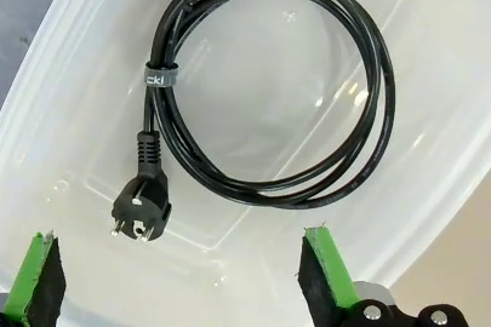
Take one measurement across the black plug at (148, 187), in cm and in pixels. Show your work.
True size ≈ 5.8 cm
Edge pixels: (132, 237), (161, 151)
Apparent size = √((161 - 132)² + (237 - 151)²) = 91 px
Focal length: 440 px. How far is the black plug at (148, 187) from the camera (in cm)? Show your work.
Distance from the camera = focal length × true size / apparent size = 440 × 5.8 / 91 = 28.0 cm
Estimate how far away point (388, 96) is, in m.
0.237
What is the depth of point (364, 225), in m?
0.243
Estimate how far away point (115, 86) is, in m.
0.276
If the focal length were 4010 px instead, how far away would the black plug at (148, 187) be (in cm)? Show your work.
Distance from the camera = focal length × true size / apparent size = 4010 × 5.8 / 91 = 255.6 cm
